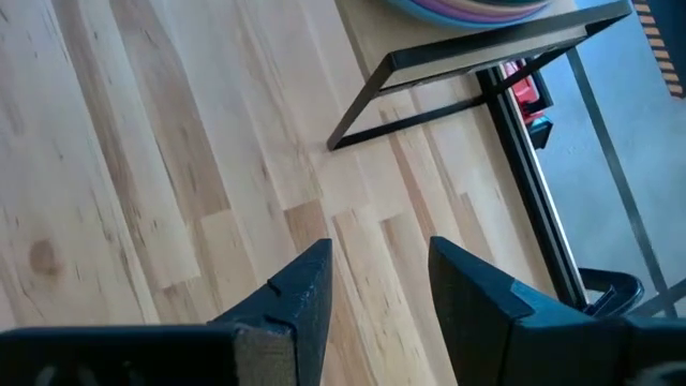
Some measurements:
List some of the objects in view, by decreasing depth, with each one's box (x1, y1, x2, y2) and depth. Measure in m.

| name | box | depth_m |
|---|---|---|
| red plastic object | [504, 62, 543, 124] | 1.012 |
| black metal frame stand | [327, 0, 631, 150] | 0.248 |

